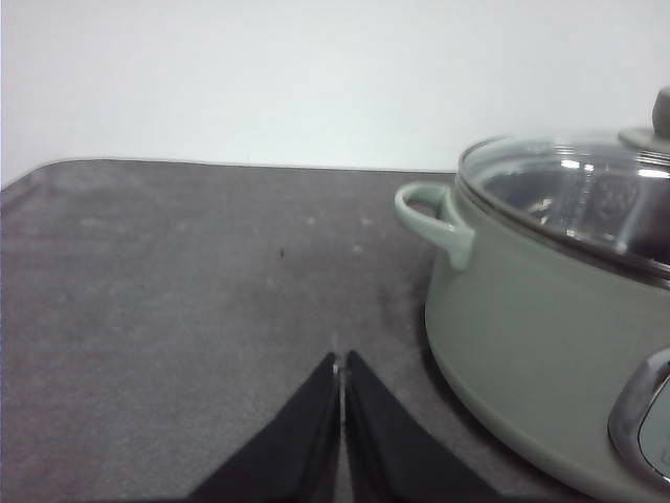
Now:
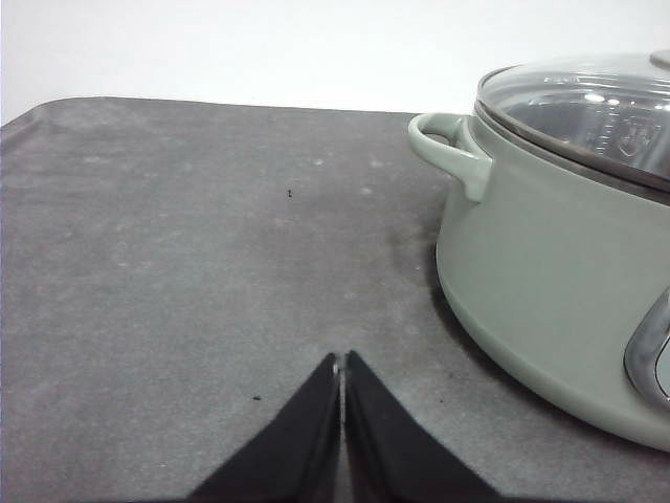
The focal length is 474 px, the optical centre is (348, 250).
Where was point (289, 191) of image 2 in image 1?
[281, 250]
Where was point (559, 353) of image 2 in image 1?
[546, 421]
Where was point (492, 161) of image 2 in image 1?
[474, 234]
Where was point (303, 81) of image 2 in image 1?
[295, 142]
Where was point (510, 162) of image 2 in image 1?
[490, 236]
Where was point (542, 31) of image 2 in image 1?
[522, 95]
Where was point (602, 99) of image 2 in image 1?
[578, 165]
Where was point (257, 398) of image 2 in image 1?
hidden
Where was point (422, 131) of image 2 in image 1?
[407, 202]
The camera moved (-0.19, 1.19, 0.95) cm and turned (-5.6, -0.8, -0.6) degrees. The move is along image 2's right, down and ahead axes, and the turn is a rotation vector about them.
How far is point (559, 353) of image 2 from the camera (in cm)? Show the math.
Same point in image 1: (546, 421)
Lens distortion: small
Without the rotation = (546, 421) rotated by (5.6, 0.8, 0.6) degrees = (546, 373)
Disparity in y = 373 - 353 = 20 px
Pixels from centre = 373 - 250 = 123 px
Depth = (focal length * move down - pixels from centre * move ahead) / disparity = (474 * 1.19 - 123 * 0.95) / 20 = (564.06 - 116.85) / 20 = 447.21 / 20 = 22.4 cm
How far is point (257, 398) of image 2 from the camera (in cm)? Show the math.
Same point in image 1: hidden, so can't triangulate
Depth: about 26.0 cm
